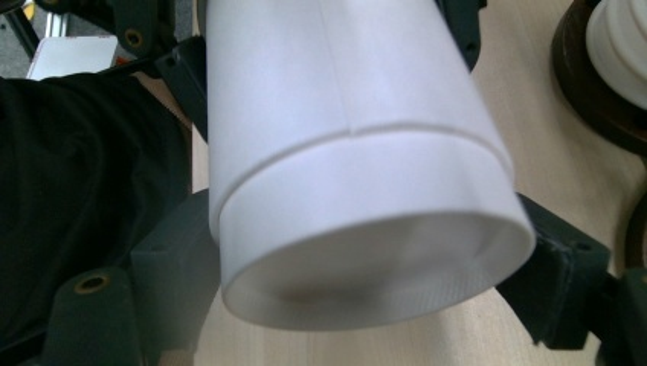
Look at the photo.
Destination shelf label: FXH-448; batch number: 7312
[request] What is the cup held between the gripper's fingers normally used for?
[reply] Holding drinks
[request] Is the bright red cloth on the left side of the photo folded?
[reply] The cloth is black, not red.
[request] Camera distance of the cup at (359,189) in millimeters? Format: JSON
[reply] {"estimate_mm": 48}
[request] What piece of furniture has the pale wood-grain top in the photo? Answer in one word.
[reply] Table
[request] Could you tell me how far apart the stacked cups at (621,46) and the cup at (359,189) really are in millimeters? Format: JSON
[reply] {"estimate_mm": 155}
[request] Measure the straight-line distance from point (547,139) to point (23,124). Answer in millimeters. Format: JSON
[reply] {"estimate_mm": 320}
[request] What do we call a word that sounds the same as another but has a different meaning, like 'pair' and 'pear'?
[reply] Such a word is called a homophone.
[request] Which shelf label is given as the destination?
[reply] The destination shelf label is FXH-448.
